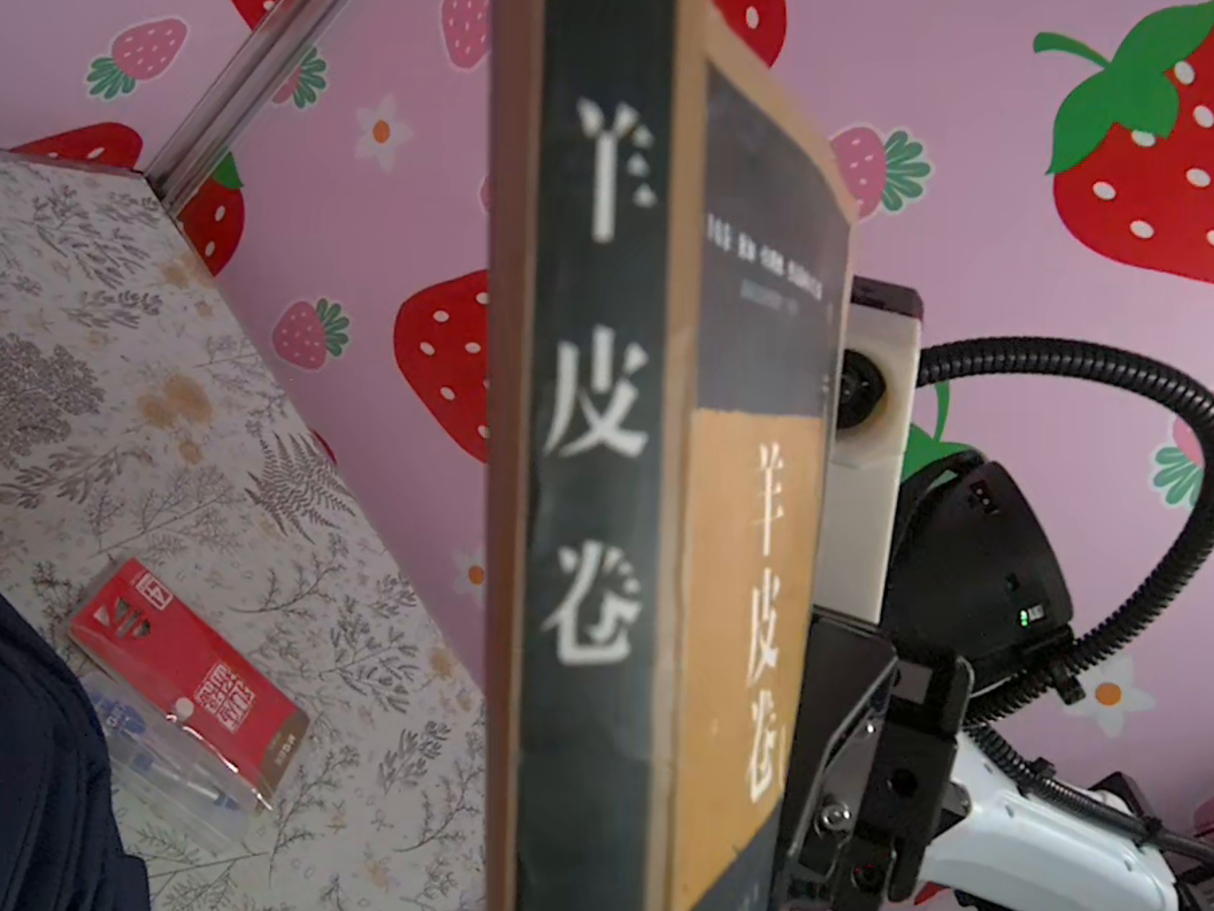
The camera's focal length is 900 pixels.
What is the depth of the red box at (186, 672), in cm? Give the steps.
Physical size ≈ 16.1 cm
Edge pixels: (95, 592), (289, 762)
Apparent size = √((289 - 95)² + (762 - 592)²) = 258 px
Depth = focal length · physical size / apparent size = 900 · 16.1 / 258 = 56.2 cm
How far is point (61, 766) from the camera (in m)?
0.417
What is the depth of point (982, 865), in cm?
35.3
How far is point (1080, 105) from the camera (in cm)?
63.7
